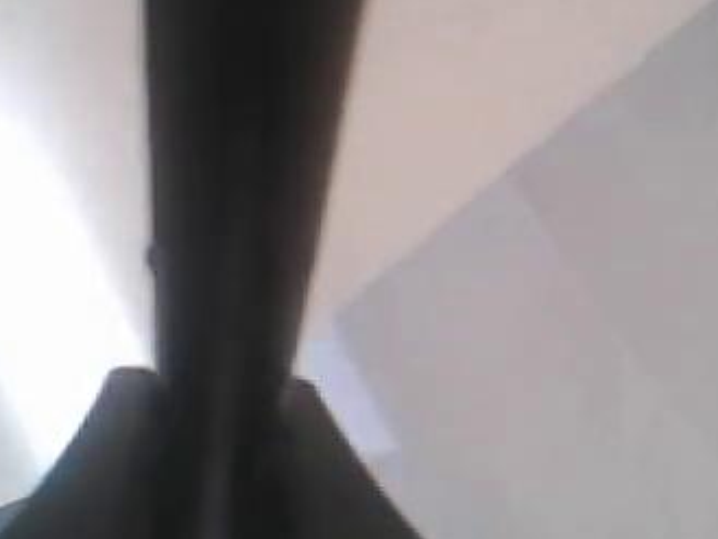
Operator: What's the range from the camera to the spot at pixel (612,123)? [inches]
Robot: 20.2 in
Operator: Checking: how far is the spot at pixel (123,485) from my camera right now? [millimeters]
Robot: 92 mm
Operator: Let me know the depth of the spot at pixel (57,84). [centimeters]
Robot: 21.8 cm
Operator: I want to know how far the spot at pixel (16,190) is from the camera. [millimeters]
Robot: 250 mm
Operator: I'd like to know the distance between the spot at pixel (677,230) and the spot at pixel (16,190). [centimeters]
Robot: 33.6 cm
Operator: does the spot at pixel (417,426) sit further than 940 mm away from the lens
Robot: no
